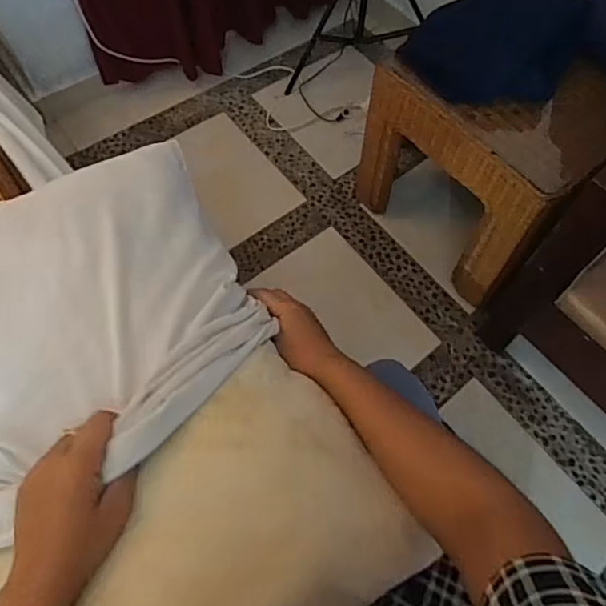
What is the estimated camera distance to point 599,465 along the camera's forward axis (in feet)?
3.82

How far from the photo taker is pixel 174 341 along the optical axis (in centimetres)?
53.0

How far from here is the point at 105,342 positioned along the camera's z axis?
525mm

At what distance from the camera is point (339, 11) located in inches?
61.61

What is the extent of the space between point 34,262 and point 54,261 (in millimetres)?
19

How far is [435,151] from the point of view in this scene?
1048 mm

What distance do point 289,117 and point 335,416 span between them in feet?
4.24

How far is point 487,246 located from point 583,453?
1.552 ft

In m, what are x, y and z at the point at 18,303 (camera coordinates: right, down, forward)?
(-0.267, -0.006, 0.545)

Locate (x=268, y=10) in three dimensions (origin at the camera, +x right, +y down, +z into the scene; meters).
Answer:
(-0.111, -0.943, 1.628)

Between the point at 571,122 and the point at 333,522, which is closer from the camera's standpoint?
the point at 333,522

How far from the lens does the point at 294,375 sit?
0.57 meters

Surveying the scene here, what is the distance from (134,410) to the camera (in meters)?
0.47

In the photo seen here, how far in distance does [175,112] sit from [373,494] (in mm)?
1405

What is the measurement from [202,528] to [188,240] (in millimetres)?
299

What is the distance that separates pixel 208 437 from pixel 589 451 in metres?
0.99

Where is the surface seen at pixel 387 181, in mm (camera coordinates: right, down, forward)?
(210, -304, 1299)

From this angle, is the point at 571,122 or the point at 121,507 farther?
the point at 571,122

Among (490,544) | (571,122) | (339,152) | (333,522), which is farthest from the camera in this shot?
(339,152)

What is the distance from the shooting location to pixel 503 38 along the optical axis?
1.01m

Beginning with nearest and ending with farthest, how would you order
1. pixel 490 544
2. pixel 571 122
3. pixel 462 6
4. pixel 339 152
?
pixel 490 544
pixel 462 6
pixel 571 122
pixel 339 152

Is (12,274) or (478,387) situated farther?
(478,387)

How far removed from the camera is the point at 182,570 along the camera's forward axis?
440mm
